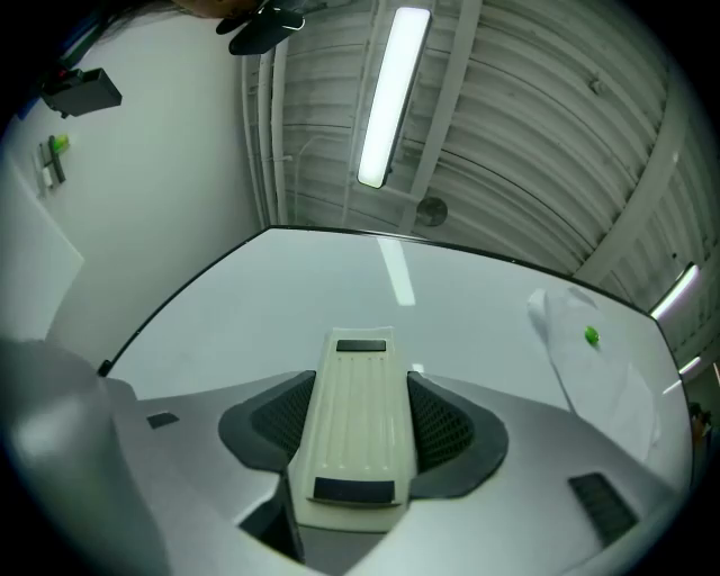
Q: What's the camera's distance to point [333, 442] in centimeters? Leave out the unit.
A: 7.1
Q: Which object lies further away from the lens, point [425, 242] or point [399, 159]?
A: point [399, 159]
Q: Is the gap between the camera and point [298, 441] smaller than 4.2 centimeters?
A: no
Q: Identify whichever of point [335, 264] and point [390, 231] lies farther from the camera.
A: point [390, 231]
Q: Point [372, 199] — depth in centimeters? Leave out the unit.
A: 144.0
